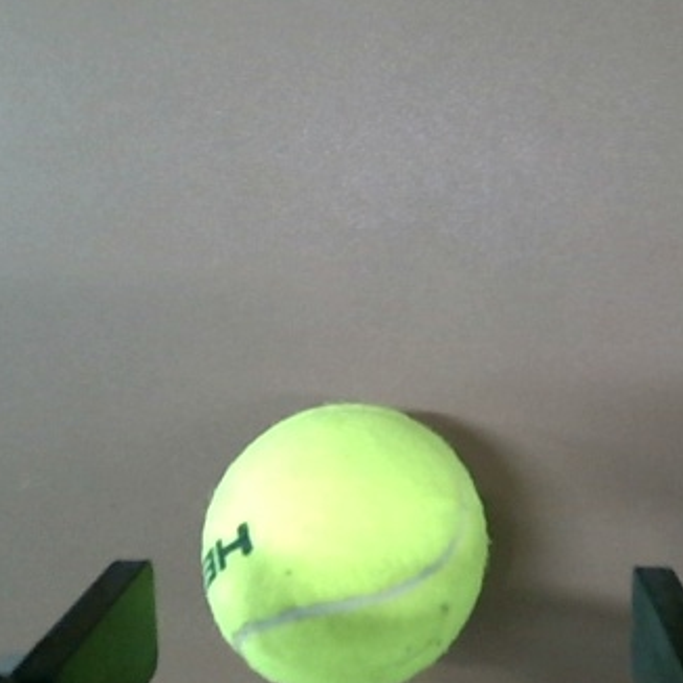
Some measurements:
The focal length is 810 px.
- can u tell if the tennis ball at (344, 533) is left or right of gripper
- left
